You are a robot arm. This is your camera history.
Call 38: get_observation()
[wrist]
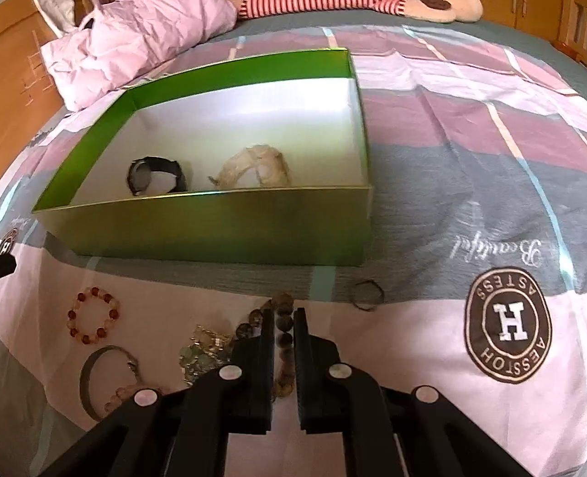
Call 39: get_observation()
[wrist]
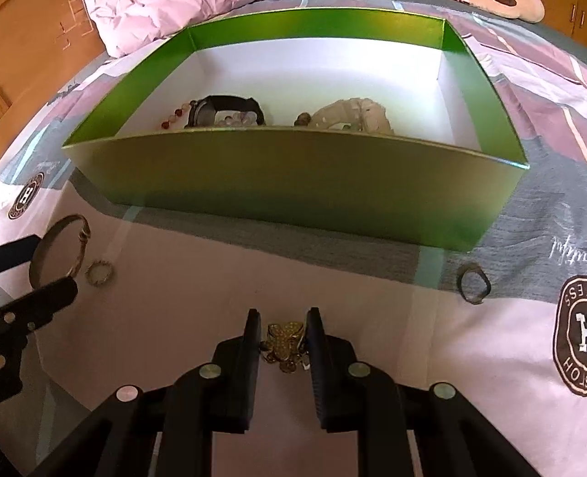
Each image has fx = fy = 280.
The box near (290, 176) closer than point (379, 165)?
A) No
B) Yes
A)
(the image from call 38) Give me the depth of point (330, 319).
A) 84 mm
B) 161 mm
B)
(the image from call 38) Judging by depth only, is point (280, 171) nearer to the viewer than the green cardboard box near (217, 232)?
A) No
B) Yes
A)
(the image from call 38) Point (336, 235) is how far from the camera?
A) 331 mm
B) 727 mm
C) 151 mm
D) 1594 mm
C)
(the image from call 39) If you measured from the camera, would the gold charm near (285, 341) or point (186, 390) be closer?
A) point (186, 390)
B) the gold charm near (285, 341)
A)
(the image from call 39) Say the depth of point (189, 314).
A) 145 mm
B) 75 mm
A)
